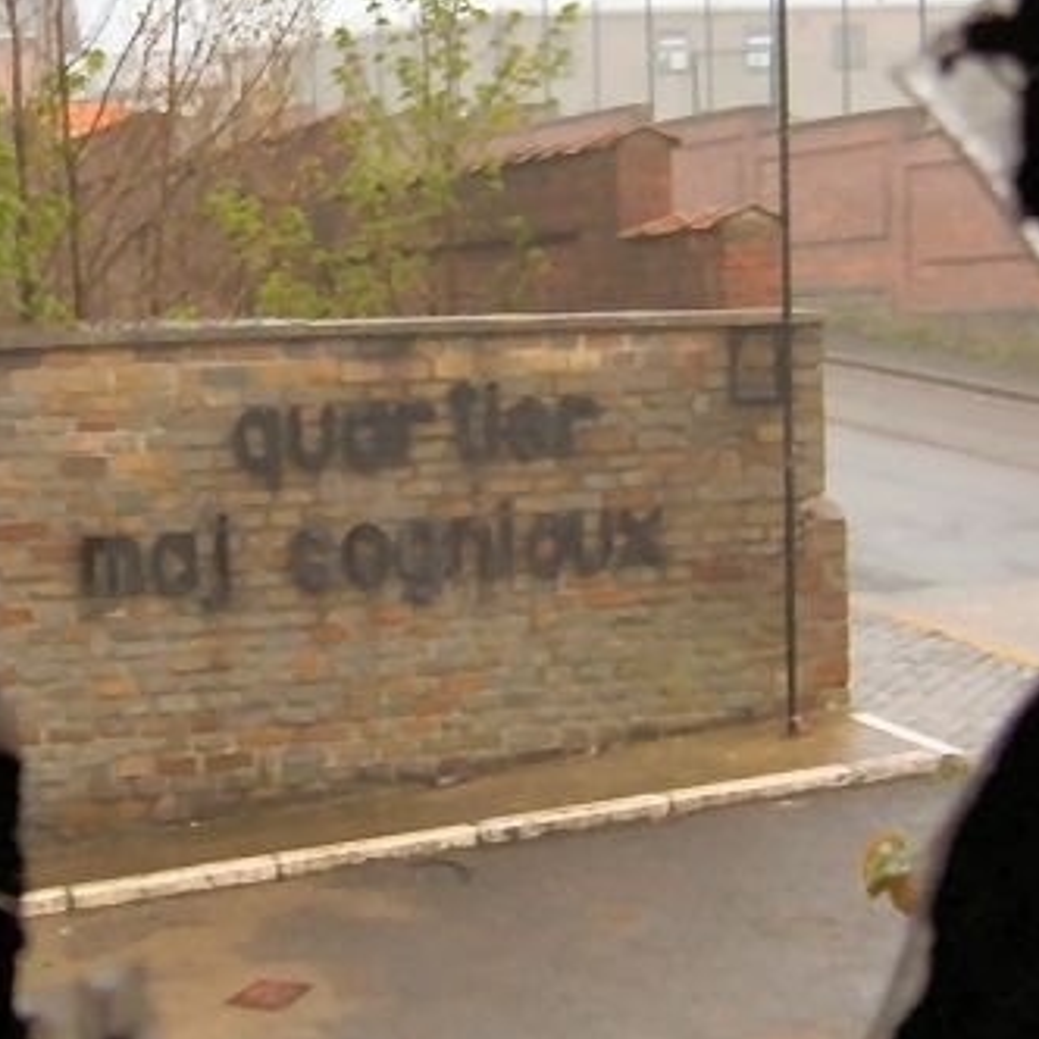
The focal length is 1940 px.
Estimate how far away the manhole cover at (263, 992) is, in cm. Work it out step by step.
Edges: (231, 994), (306, 994)
True span ≈ 21.6 cm
Apparent span = 306 − 231 = 75 px
Depth = focal length × true span / apparent span = 1940 × 21.6 / 75 = 558.7 cm
